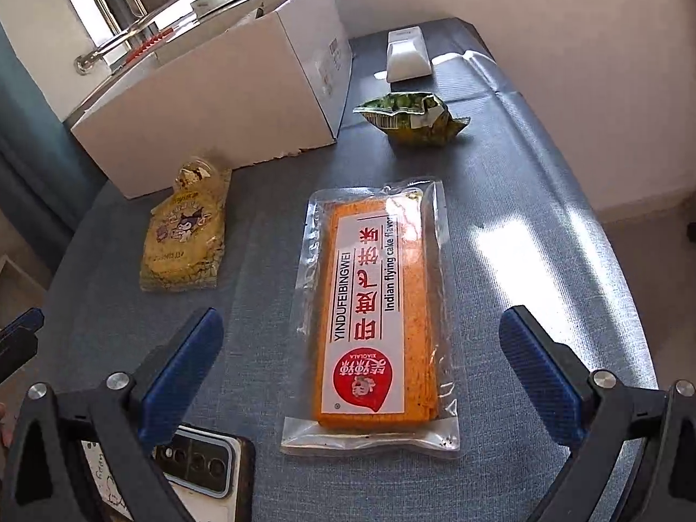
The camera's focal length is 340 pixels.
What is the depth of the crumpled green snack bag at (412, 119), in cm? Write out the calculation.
True size ~ 3.8 cm
Edges: (412, 91), (412, 146)
Size in the image = 146 - 91 = 55 px
Depth = focal length * true size / size in the image = 340 * 3.8 / 55 = 23.5 cm
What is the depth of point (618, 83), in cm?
45.7
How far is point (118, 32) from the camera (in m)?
0.787
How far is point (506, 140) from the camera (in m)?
0.214
